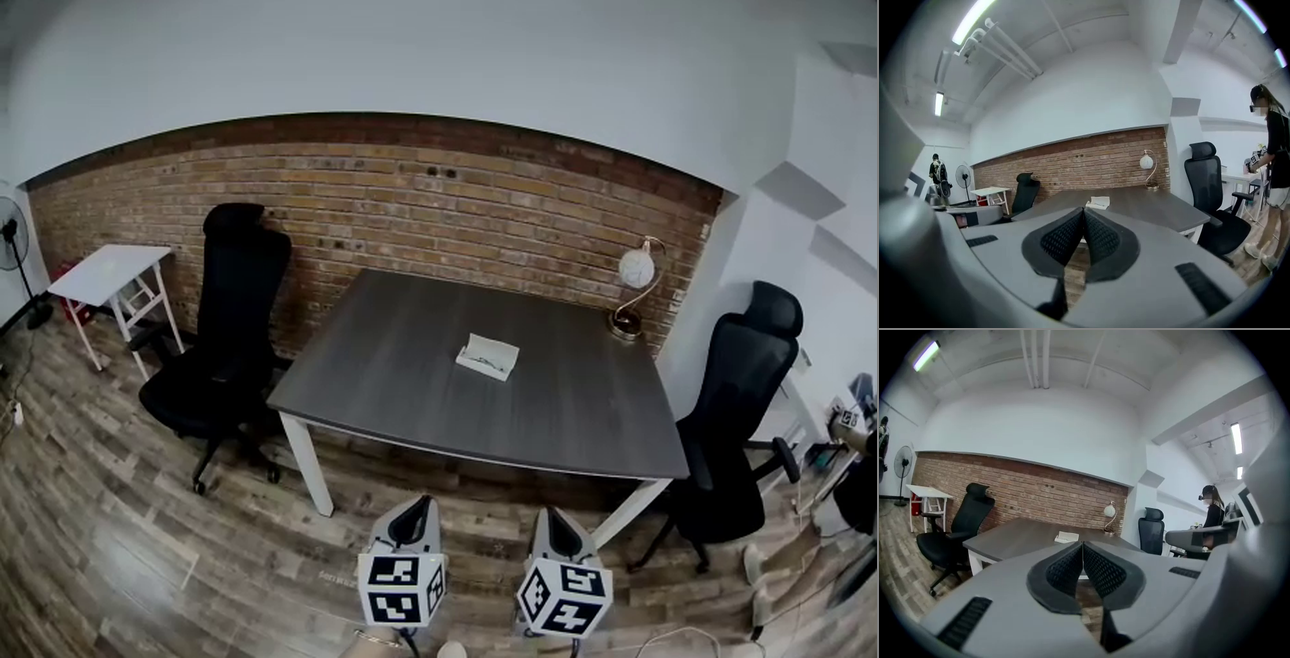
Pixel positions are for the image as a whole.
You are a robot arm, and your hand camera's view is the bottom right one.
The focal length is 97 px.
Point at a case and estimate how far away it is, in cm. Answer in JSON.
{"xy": [1066, 536], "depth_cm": 72.4}
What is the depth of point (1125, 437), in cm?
128.9
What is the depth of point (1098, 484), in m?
1.298
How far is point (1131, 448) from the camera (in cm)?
130.3
